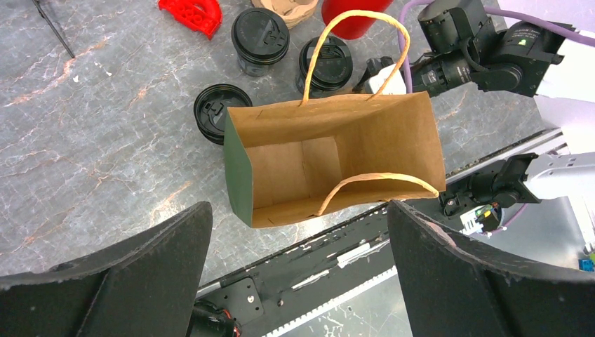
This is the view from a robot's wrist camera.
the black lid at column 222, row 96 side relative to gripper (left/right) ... left
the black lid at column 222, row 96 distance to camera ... 19.6 in
